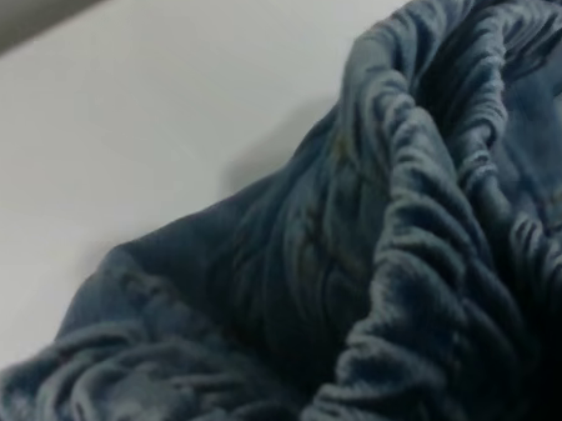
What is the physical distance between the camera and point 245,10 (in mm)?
455

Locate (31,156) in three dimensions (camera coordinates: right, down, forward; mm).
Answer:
(-135, -30, 427)

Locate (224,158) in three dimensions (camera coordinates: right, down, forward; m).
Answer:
(-0.032, -0.029, 0.426)

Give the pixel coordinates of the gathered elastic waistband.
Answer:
(438, 257)

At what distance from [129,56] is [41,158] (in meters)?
0.076

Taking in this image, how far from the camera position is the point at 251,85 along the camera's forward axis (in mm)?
439

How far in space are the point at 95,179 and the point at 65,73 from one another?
68mm

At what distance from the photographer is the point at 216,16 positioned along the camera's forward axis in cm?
45.4

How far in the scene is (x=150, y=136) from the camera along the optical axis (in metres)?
0.430

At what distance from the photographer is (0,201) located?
419 millimetres

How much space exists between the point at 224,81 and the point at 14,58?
0.119 m

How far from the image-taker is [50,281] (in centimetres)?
40.6

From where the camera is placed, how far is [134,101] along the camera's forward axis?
43.7 cm

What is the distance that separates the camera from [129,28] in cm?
45.2

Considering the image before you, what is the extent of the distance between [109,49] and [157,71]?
0.032 m
